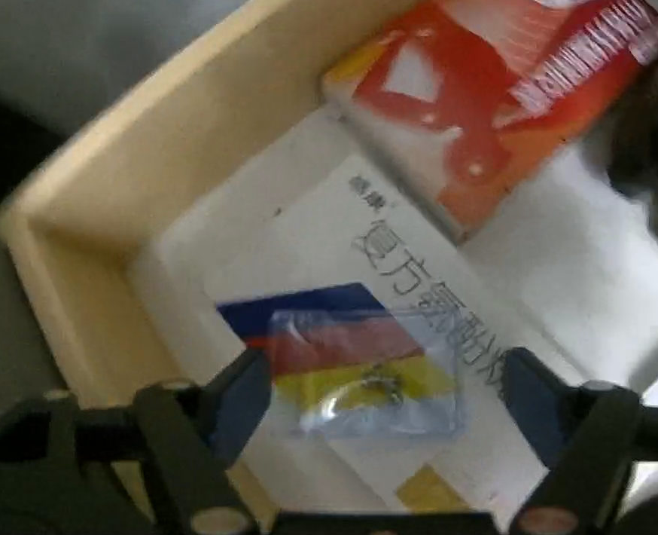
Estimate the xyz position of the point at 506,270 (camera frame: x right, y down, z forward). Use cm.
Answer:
(5.5, 0.1, 16.9)

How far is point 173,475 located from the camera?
0.07m

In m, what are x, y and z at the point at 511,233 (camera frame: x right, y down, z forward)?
(0.058, -0.011, 0.172)

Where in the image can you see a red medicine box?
[494,74]

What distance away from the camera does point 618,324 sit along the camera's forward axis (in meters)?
0.16

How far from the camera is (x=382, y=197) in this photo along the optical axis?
6.98 inches

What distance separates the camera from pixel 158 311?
0.626 feet

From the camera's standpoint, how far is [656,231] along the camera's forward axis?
0.528 feet

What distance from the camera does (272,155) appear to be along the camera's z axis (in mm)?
195

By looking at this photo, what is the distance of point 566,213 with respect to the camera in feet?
0.56

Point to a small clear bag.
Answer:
[373,383]

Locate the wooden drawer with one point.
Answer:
(125, 142)

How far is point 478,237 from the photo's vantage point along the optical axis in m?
0.17
